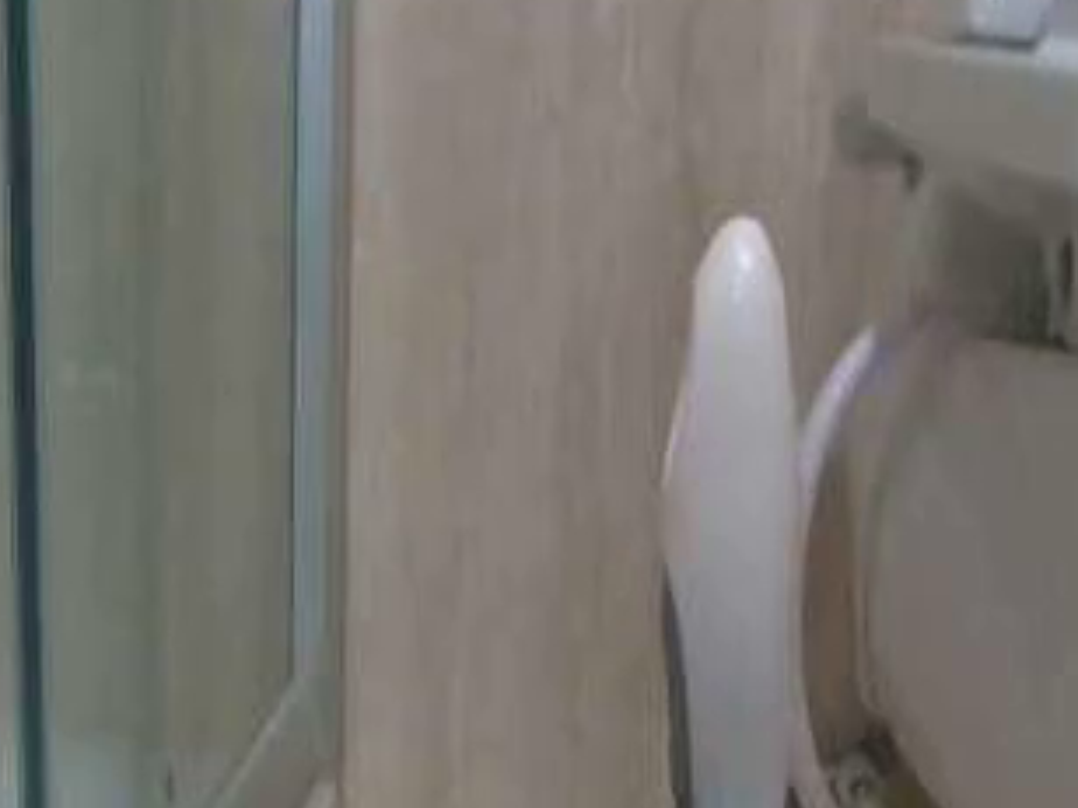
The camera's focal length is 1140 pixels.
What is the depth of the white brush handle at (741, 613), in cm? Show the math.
Actual size: about 1.9 cm
Edge pixels: (673, 613), (792, 613)
Size in pixels = 792 - 673 = 119 px
Distance = focal length * actual size / size in pixels = 1140 * 1.9 / 119 = 18.2 cm
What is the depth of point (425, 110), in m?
0.80
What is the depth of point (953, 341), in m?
0.58
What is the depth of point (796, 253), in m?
0.81
